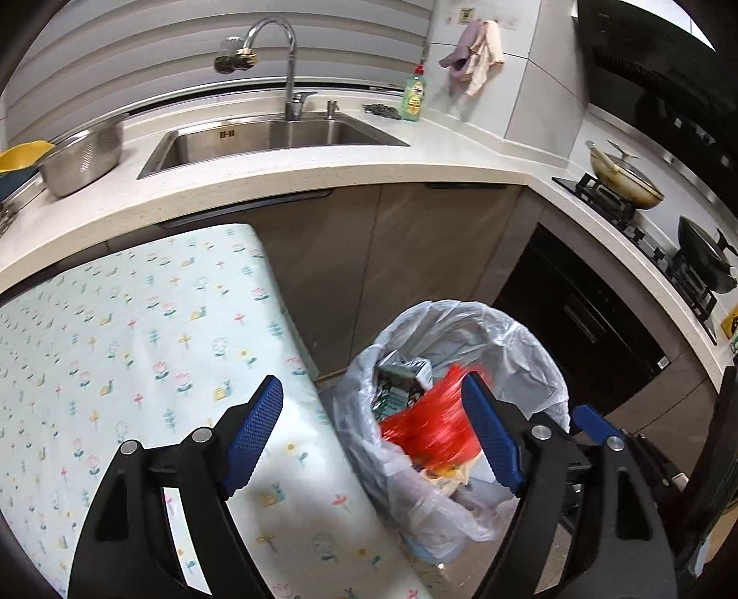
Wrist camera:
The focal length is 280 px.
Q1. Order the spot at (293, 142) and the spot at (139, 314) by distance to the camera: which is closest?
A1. the spot at (139, 314)

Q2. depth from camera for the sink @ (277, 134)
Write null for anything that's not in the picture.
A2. 28.3 inches

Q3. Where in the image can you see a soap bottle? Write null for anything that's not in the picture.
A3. (414, 99)

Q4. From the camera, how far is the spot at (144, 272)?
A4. 11.2 inches

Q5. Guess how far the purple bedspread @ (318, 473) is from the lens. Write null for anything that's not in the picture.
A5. null

